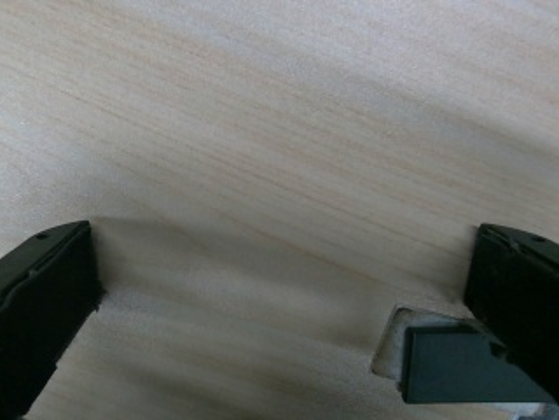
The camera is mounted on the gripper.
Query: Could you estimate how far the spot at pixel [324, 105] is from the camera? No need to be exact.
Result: Maybe 9 cm.
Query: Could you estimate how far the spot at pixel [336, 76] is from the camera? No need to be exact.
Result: Maybe 9 cm.
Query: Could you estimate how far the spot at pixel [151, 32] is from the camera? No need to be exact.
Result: Maybe 8 cm.
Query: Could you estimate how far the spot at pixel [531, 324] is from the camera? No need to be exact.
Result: Maybe 7 cm.
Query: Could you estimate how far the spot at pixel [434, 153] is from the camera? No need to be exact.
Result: Maybe 10 cm.
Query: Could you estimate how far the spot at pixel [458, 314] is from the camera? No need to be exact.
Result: Maybe 10 cm.
